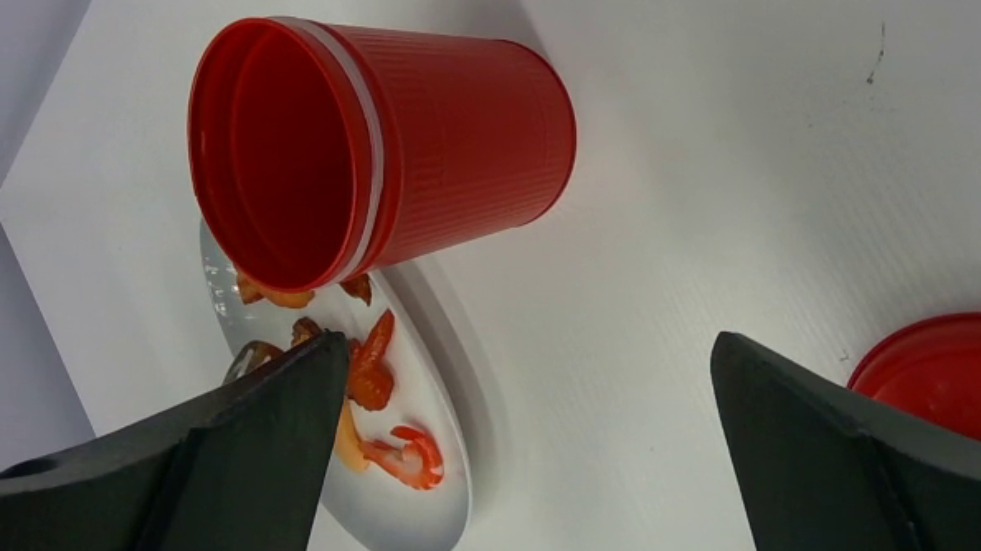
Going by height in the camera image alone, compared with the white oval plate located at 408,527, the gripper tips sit higher.
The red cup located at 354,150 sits 11 cm from the gripper's fingertips.
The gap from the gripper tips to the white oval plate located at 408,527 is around 37 cm.
